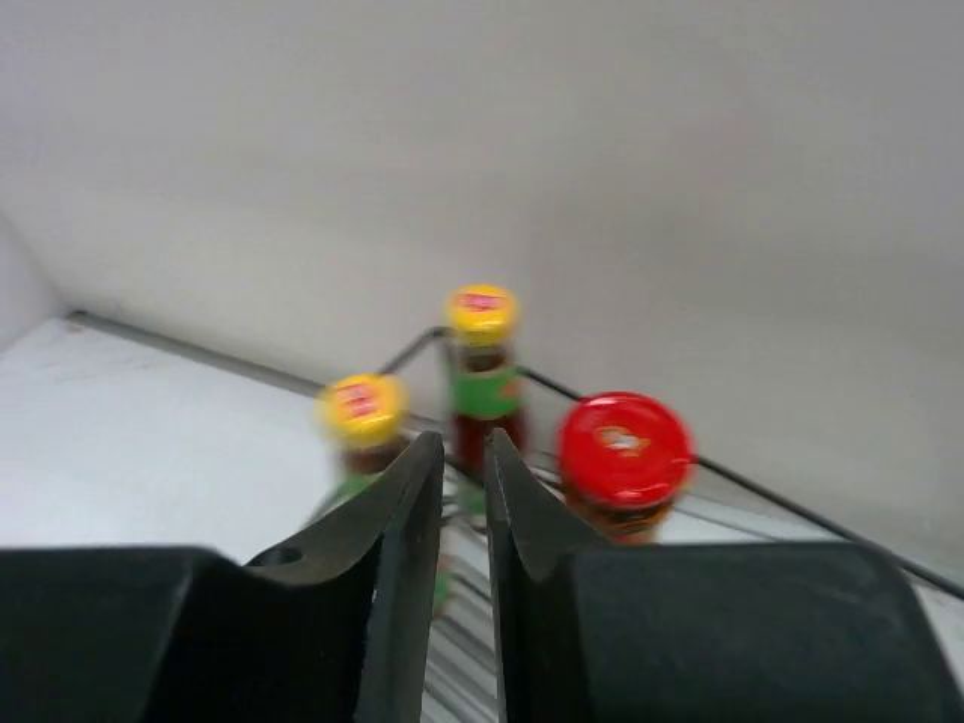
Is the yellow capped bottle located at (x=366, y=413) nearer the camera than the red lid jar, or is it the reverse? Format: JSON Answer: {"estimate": "yellow capped bottle"}
